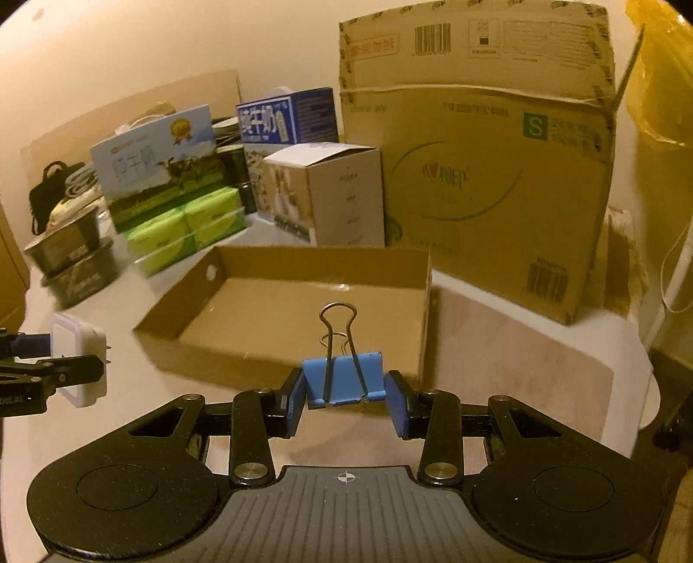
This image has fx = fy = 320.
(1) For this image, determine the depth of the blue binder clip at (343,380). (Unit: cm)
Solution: Approximately 14 cm
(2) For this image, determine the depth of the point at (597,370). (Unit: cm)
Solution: Approximately 29 cm
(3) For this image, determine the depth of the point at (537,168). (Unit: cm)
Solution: Approximately 29 cm
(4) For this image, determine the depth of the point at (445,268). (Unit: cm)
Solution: Approximately 47 cm
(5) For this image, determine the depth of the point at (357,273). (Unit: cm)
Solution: Approximately 46 cm
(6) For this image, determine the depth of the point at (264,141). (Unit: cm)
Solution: Approximately 56 cm
